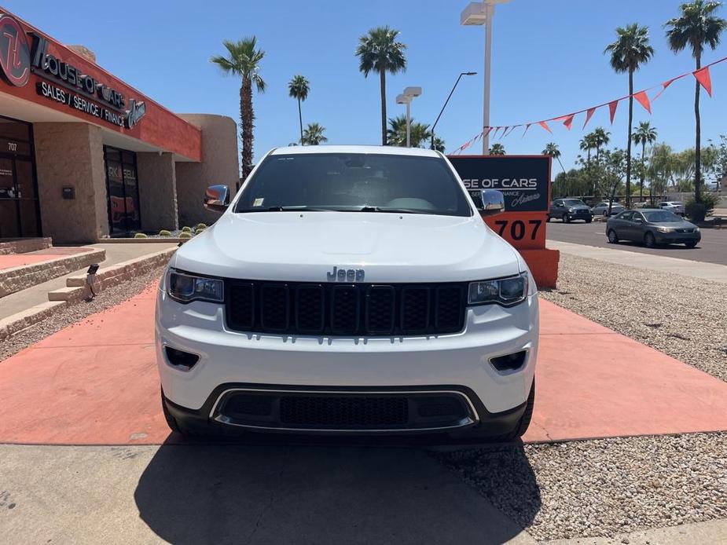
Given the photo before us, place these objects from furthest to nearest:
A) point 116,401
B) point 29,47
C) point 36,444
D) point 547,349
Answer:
point 29,47 > point 547,349 > point 116,401 > point 36,444

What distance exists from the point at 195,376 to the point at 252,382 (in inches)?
11.0

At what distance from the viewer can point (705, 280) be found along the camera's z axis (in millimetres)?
10203

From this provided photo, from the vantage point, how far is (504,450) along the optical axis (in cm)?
321

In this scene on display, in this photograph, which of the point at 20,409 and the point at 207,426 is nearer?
the point at 207,426

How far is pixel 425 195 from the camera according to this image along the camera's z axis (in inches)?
151

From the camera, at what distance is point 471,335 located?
94.7 inches

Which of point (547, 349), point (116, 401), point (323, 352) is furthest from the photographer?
point (547, 349)

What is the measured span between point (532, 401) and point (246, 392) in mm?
1481

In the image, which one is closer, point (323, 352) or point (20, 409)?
point (323, 352)

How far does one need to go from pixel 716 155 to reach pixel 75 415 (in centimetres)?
9078

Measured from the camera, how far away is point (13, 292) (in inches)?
299

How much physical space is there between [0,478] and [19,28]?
36.3ft

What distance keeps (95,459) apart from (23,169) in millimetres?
13504

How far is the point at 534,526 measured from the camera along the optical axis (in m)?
2.48

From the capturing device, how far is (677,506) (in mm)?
2629

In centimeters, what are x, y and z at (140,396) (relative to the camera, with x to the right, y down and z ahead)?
(-168, 93, 397)

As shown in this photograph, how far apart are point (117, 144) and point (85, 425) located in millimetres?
16731

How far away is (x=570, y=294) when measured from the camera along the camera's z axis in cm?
822

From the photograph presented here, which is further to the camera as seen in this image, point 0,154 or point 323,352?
point 0,154

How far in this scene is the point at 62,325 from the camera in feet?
20.3

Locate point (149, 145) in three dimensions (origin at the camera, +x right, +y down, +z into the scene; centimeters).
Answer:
(-745, -443, 1836)

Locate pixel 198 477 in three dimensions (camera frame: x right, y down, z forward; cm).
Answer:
(-90, 113, 288)
